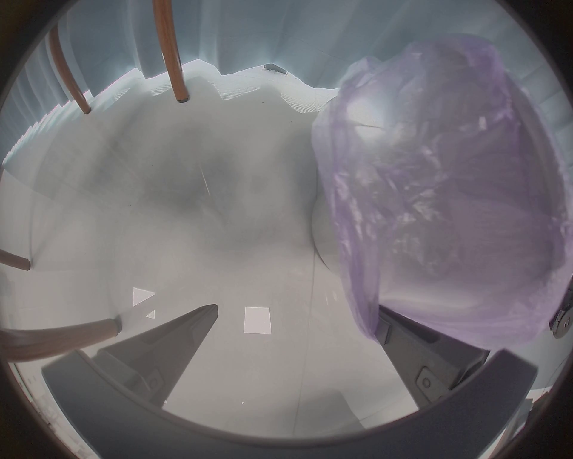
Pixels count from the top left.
the surface at (288, 191) range from camera: 0.254 metres
the surface at (333, 306) camera depth: 0.249 metres
camera range to the surface at (217, 206): 0.220 metres
the surface at (264, 186) depth: 0.247 metres
range to the surface at (158, 173): 0.201 metres
the surface at (315, 344) observed depth: 0.228 metres
